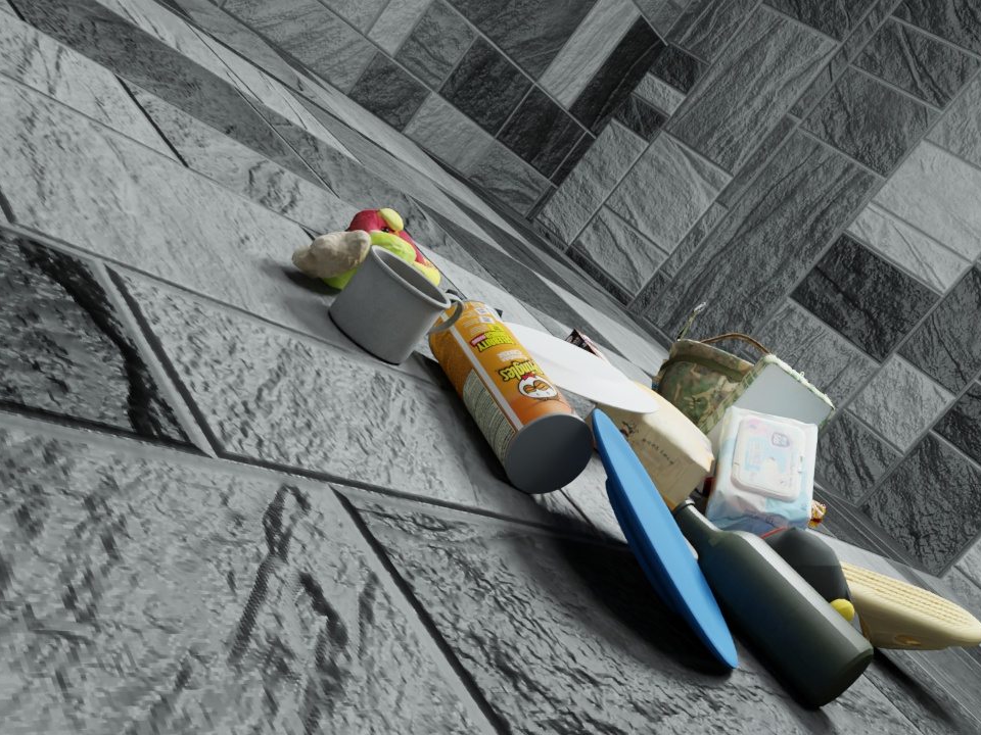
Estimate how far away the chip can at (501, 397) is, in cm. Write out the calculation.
Edge pixels: (446, 327), (571, 482)
True span parallel to the image plane ≈ 17.4 cm
Span in the image = √((571 − 446)² + (482 − 327)²) = 199 px
Focal length ≈ 940 px
Depth = focal length × true span ÷ span in the image = 940 × 17.4 ÷ 199 = 82.2 cm
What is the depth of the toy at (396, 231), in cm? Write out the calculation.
Edge pixels: (352, 219), (441, 275)
True span parallel to the image plane ≈ 12.1 cm
Span in the image = √((441 − 352)² + (275 − 219)²) = 105 px
Depth = focal length × true span ÷ span in the image = 940 × 12.1 ÷ 105 = 108.3 cm
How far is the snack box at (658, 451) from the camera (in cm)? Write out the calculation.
Edge pixels: (632, 382), (702, 482)
True span parallel to the image plane ≈ 14.6 cm
Span in the image = √((702 − 632)² + (482 − 382)²) = 122 px
Depth = focal length × true span ÷ span in the image = 940 × 14.6 ÷ 122 = 112.5 cm
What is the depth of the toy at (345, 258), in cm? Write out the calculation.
Edge pixels: (302, 272), (400, 237)
True span parallel to the image plane ≈ 9.4 cm
Span in the image = √((400 − 302)² + (272 − 237)²) = 104 px
Depth = focal length × true span ÷ span in the image = 940 × 9.4 ÷ 104 = 85.0 cm
